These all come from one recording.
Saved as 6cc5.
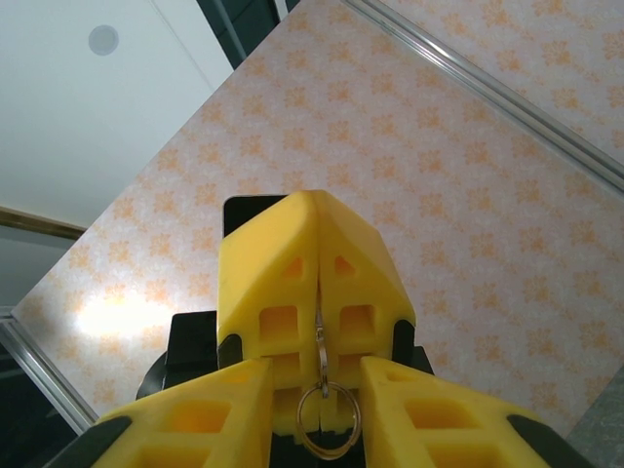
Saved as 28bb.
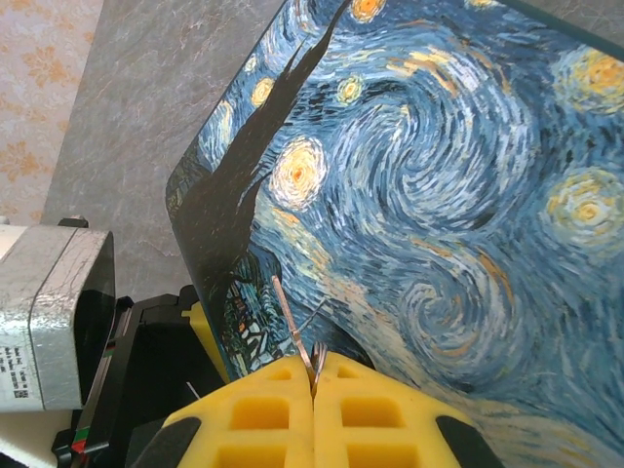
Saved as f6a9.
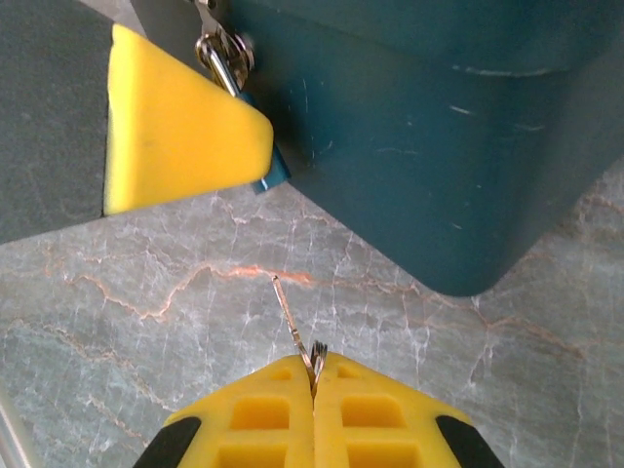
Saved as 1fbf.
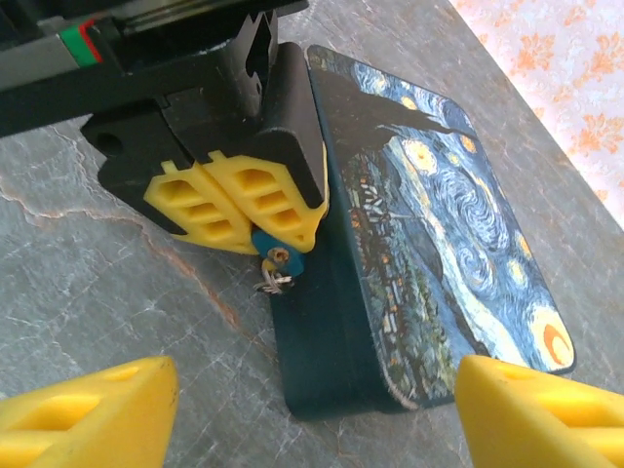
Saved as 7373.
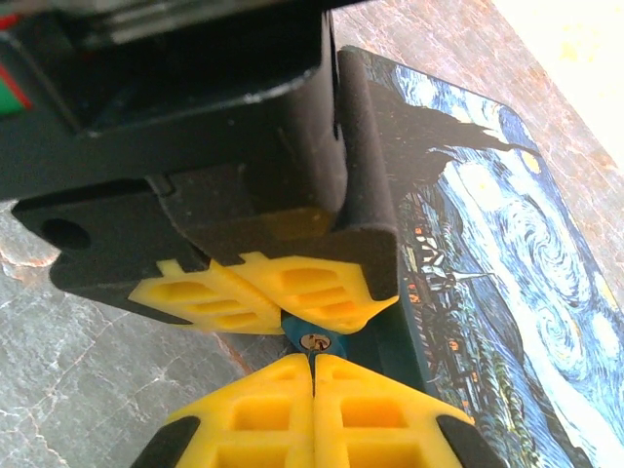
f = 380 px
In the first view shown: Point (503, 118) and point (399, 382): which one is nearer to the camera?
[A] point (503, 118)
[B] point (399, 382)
[B]
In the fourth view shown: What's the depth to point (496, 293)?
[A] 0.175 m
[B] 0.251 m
[A]
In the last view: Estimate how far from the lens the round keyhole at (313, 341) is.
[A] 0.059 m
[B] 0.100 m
[B]
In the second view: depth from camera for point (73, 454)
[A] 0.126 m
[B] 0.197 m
[A]
